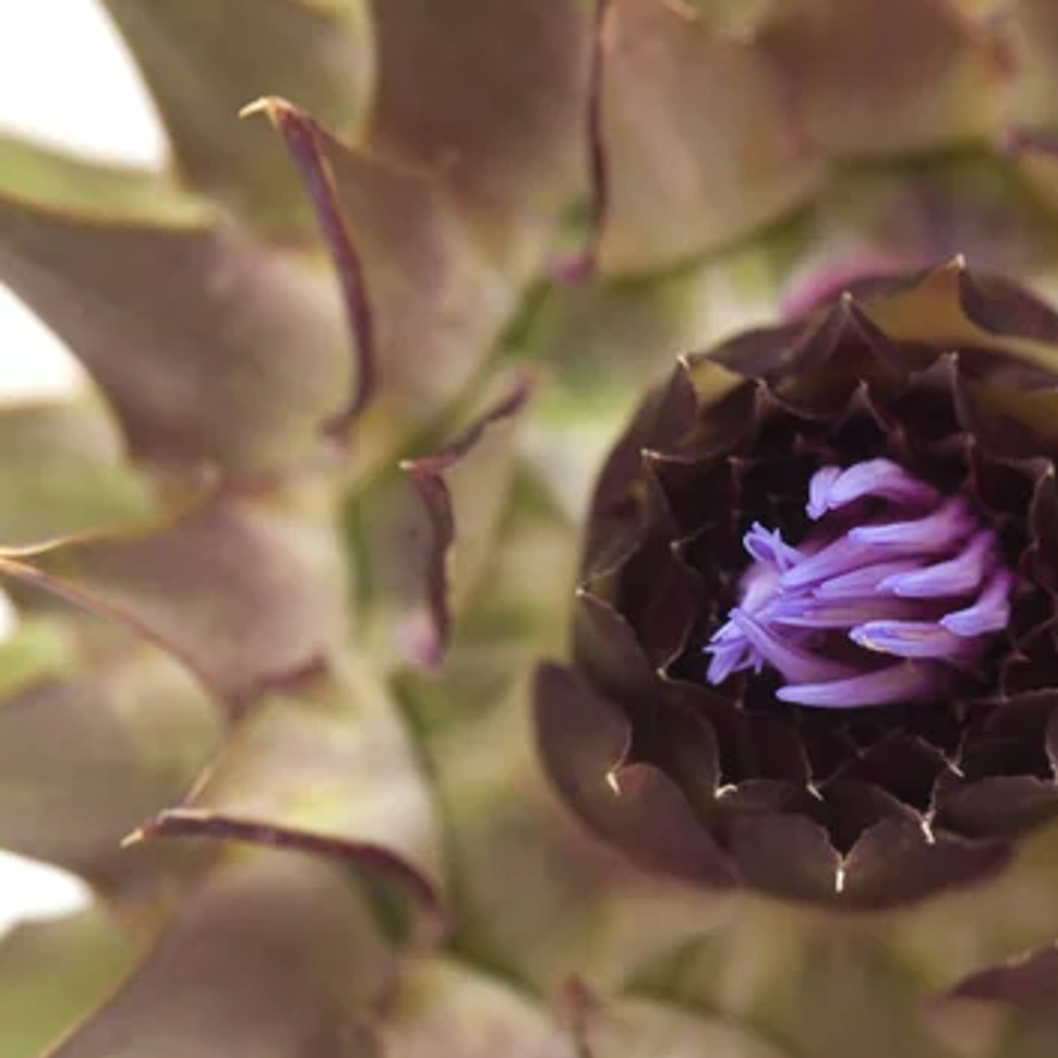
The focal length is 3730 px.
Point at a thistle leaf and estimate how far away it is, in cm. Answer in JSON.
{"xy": [400, 271], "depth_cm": 23.7}
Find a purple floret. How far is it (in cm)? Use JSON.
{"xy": [867, 594], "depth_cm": 21.2}
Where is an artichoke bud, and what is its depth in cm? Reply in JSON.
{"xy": [867, 600], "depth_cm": 21.2}
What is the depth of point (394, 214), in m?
0.24
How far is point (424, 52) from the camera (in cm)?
23.9
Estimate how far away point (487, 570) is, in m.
0.24
